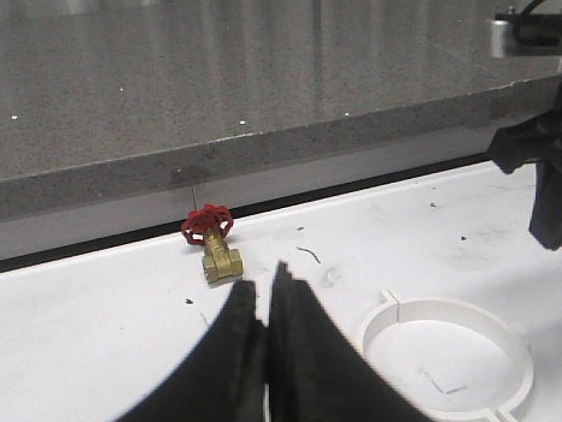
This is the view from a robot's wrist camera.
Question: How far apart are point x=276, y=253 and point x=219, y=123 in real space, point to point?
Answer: Approx. 15.2 cm.

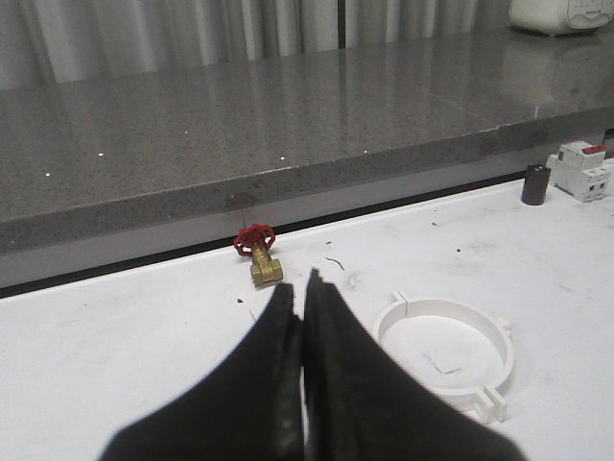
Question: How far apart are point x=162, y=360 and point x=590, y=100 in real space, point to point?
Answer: Approx. 72.3 cm.

